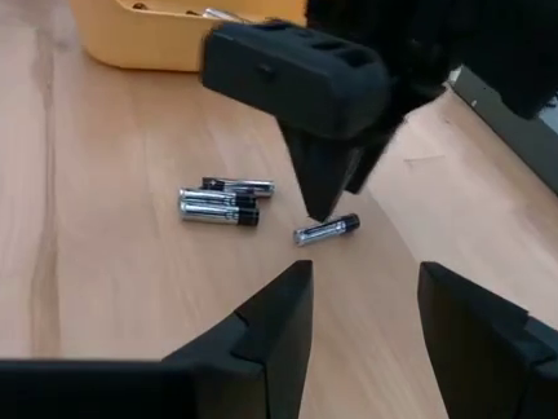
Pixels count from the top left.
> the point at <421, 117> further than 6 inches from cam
yes
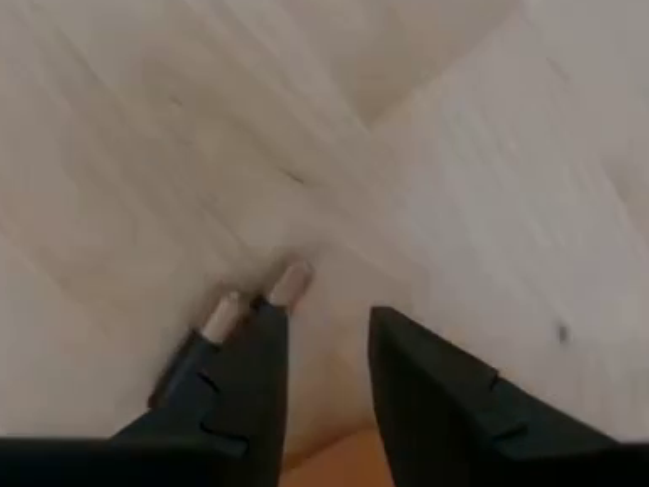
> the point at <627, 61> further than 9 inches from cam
no
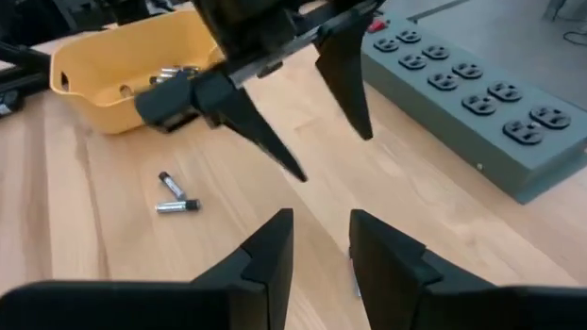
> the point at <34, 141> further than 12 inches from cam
yes
